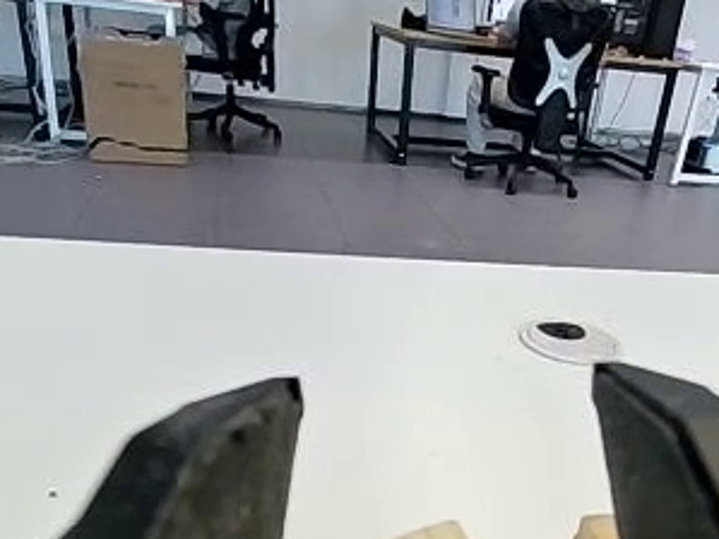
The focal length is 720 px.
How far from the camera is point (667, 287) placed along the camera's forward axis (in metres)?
0.533

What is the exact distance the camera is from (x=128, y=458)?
0.070 metres

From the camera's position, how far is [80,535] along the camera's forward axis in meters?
0.062

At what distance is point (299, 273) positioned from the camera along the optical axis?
483mm

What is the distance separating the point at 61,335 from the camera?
1.210ft

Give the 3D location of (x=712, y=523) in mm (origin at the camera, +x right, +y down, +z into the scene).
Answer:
(31, 22, 60)

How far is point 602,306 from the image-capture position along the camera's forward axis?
1.584ft

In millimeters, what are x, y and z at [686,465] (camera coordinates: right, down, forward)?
(31, 19, 65)

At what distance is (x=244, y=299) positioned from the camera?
0.435 m

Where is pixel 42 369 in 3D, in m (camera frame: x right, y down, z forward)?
(-0.143, 0.046, 0.336)

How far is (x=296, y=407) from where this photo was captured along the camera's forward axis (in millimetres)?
98

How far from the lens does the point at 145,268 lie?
0.463 m
